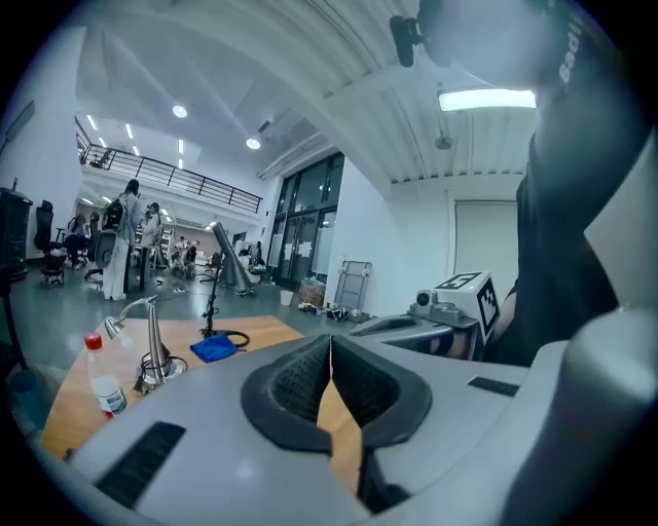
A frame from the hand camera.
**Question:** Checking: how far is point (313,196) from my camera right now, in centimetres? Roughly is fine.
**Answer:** Approx. 477 centimetres.

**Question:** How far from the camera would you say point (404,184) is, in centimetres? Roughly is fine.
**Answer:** Approx. 264 centimetres.

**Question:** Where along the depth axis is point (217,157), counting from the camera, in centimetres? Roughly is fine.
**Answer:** Approx. 434 centimetres.

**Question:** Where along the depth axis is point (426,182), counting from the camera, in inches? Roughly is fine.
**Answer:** Approx. 92 inches.

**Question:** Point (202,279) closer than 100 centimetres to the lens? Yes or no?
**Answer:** No.

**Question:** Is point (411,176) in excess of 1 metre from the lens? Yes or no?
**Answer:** Yes.

